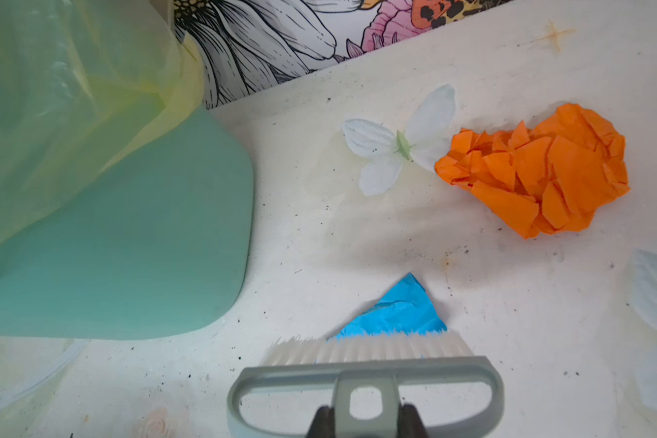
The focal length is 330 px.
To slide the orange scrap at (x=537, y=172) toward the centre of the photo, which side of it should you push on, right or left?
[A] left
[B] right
B
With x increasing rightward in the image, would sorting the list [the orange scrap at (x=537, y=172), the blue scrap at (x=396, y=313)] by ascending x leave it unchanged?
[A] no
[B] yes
A
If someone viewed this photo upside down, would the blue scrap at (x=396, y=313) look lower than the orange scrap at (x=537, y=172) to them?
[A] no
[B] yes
A
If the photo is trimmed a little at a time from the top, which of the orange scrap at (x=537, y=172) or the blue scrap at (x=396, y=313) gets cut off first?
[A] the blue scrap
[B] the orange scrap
B
